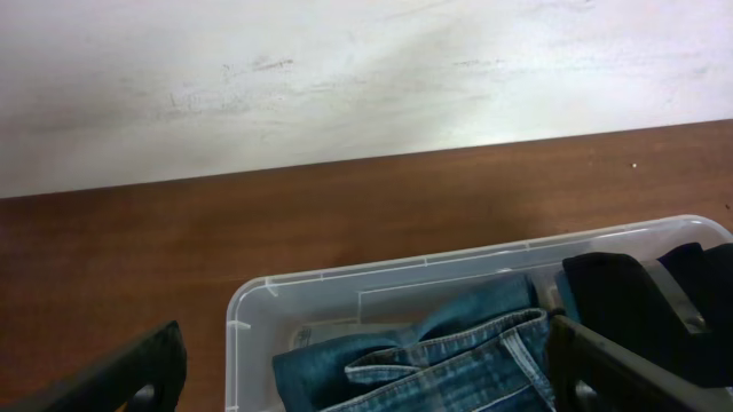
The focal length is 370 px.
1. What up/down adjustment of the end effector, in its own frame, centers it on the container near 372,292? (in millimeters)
Down: 130 mm
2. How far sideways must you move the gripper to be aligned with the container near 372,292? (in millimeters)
Right: 6 mm
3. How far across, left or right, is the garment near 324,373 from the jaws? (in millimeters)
Left: 32 mm
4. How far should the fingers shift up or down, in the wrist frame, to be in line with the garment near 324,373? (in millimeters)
Down: 168 mm
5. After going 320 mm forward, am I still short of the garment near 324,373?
No
